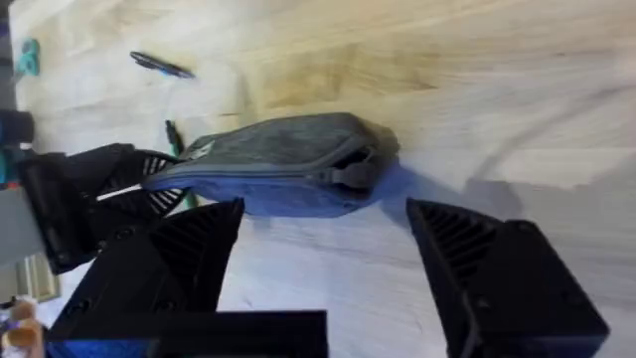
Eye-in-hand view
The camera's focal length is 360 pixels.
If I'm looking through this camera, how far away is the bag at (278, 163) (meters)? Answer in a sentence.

The distance between the lens and the bag at (278, 163) is 0.256 meters.

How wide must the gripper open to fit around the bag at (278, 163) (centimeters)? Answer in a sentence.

From the image, the width of the bag at (278, 163) is estimated at 8.0 centimeters.

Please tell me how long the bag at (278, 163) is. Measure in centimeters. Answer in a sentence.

Based on the photo, the length of the bag at (278, 163) is estimated at 18.9 centimeters.

